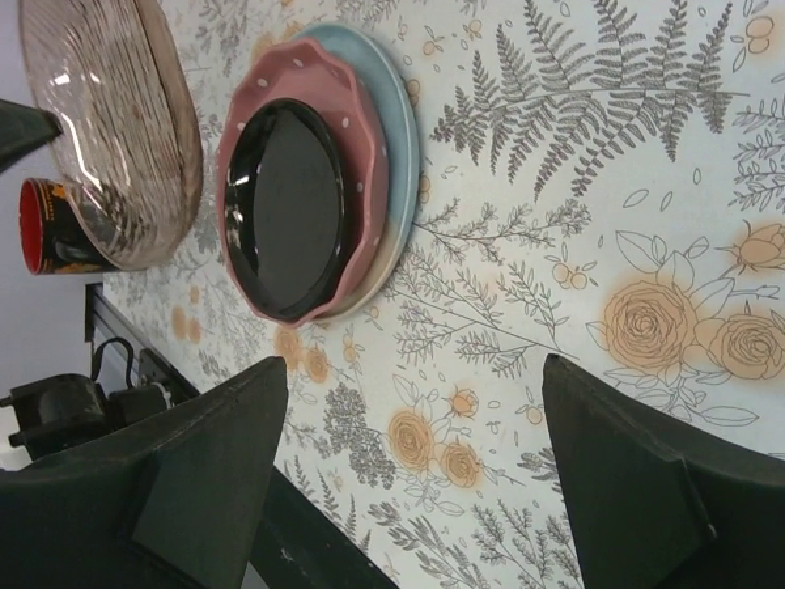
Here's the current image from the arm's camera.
**left shift needed to align gripper with the light-blue plate seen at column 342, row 41? (yes/no)**
yes

**How far should the end effector advance along its axis to be level with the light-blue plate seen at column 342, row 41 (cm)?**
26.2 cm

**Where is the pink dotted plate seen at column 297, row 70 left-right relative to the gripper fingers, and how far (cm)?**
8.5 cm to the left

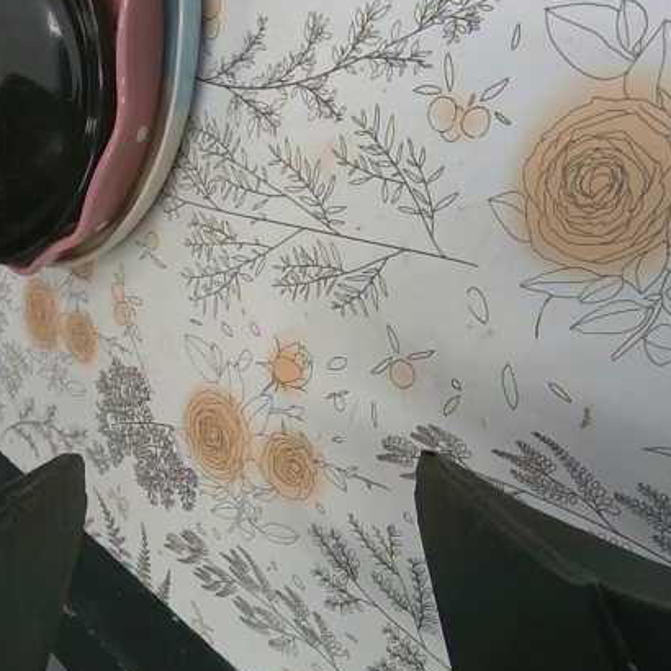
**left shift needed to align gripper with the pink dotted plate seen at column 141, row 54? (yes/no)**
yes

**How far should the end effector advance along its axis to be level with the pink dotted plate (cm)?**
15.5 cm

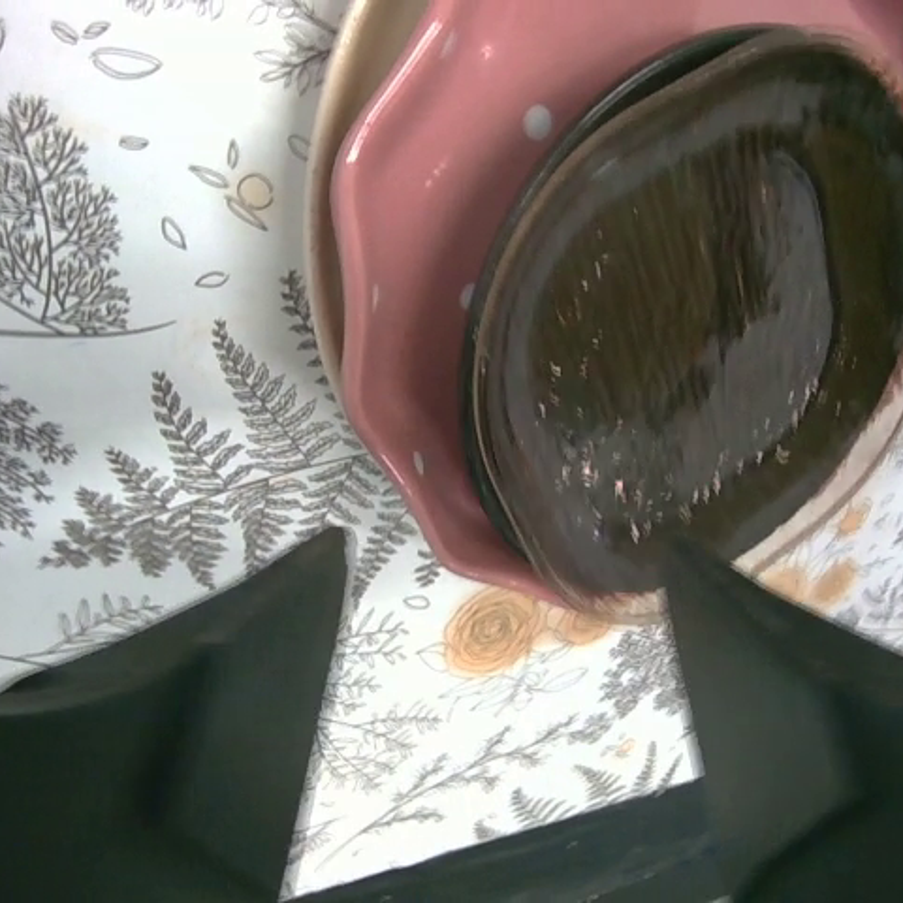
**How far should the end effector advance along its axis to be level with the pink plate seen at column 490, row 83 (cm)?**
7.5 cm

